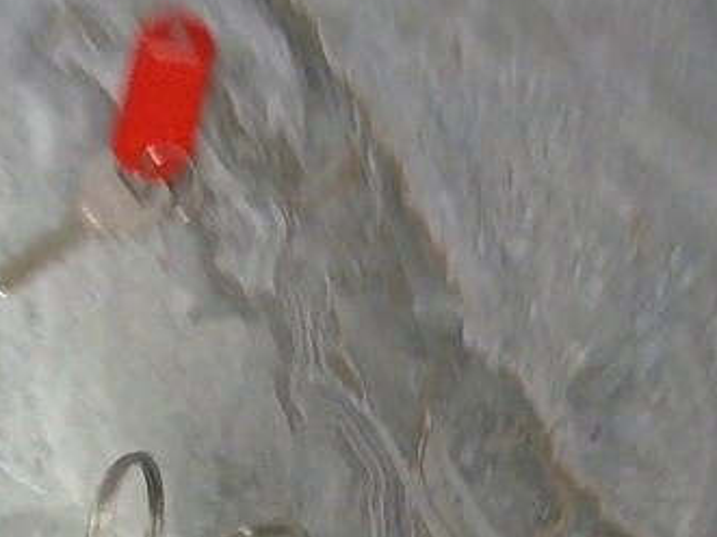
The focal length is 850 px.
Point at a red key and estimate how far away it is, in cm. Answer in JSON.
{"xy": [176, 53], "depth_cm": 22.7}
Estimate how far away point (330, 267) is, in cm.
22.4
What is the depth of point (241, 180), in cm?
22.8
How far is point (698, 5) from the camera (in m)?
0.231
